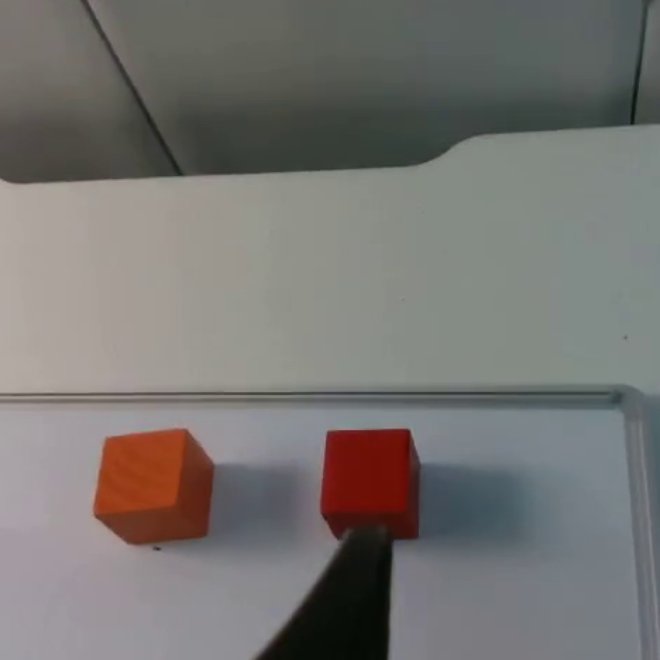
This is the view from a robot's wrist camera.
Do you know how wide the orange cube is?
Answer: 0.069 m.
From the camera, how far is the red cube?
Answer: 0.474 m.
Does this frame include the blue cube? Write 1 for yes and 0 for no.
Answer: 0
